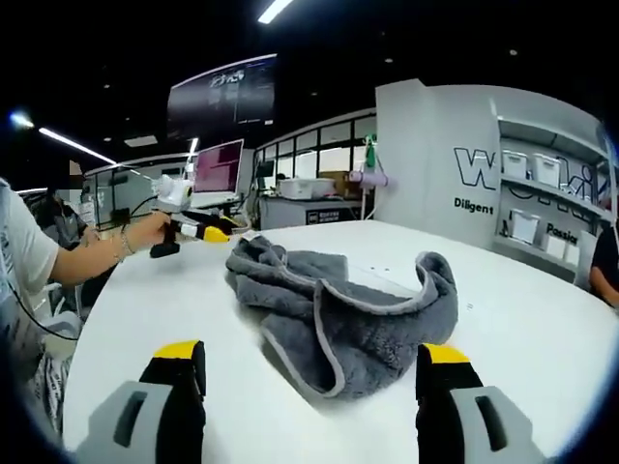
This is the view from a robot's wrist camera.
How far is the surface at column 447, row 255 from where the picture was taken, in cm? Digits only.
56.9
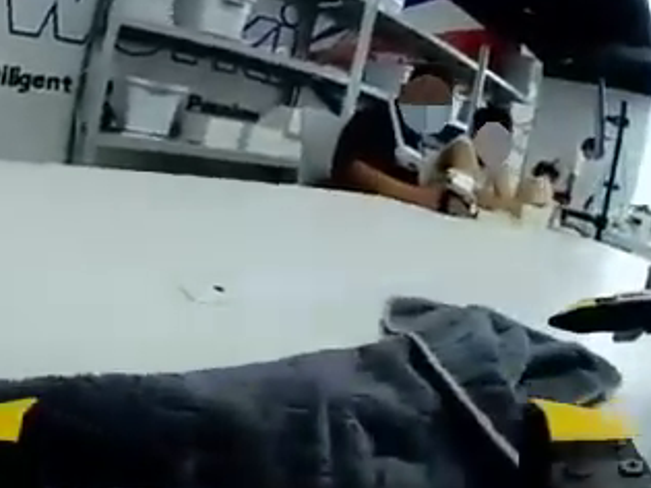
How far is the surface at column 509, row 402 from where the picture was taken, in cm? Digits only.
22.1
